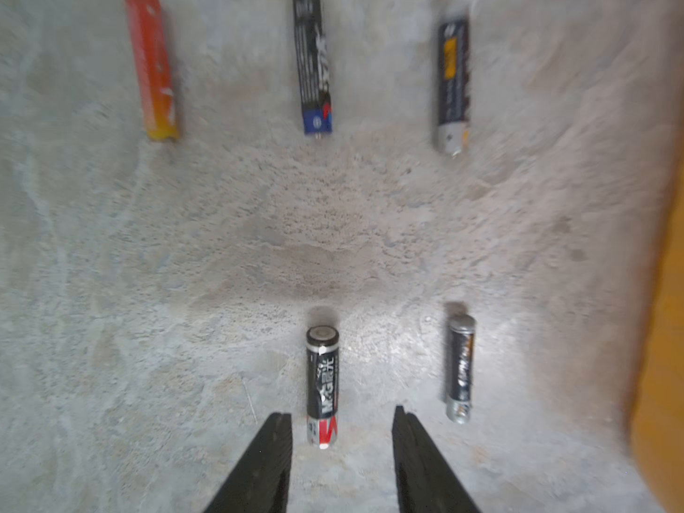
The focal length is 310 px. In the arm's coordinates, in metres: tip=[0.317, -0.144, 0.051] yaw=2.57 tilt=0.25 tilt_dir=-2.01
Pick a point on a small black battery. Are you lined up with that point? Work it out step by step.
Small black battery: at (323, 363)
Going straight down, the gripper lands at: (349, 349)
Gap right in the image ≈ -0.010 m
Gap up in the image ≈ 0.001 m
Image right, in the arm's axes = (cos(yaw), sin(yaw)) = (cos(2.57), sin(2.57)) = (-0.841, 0.541)
Image up, in the arm's axes = (-sin(yaw), cos(yaw)) = (-0.541, -0.841)
Move = gap right × image right + gap up × image up = -0.010 × (-0.841, 0.541) + 0.001 × (-0.541, -0.841) = (0.008, -0.006) m
Goal = tip + move = (0.317, -0.144) + (0.008, -0.006) = (0.325, -0.150) m
Length of the move = √(0.008² + (-0.006)²) = 0.010 m
Lined up (within 0.02 m)? 0.010 < 0.02, so yes
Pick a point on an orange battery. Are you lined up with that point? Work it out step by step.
Orange battery: at (142, 4)
Going straight down, the gripper lands at: (349, 349)
Gap right in the image ≈ -0.065 m
Gap up in the image ≈ 0.118 m
Image right, in the arm's axes = (cos(yaw), sin(yaw)) = (cos(2.57), sin(2.57)) = (-0.841, 0.541)
Image up, in the arm's axes = (-sin(yaw), cos(yaw)) = (-0.541, -0.841)
Move = gap right × image right + gap up × image up = -0.065 × (-0.841, 0.541) + 0.118 × (-0.541, -0.841) = (-0.009, -0.134) m
Goal = tip + move = (0.317, -0.144) + (-0.009, -0.134) = (0.308, -0.278) m
Length of the move = √((-0.009)² + (-0.134)²) = 0.134 m
Lined up (within 0.02 m)? 0.134 ≥ 0.02, so no
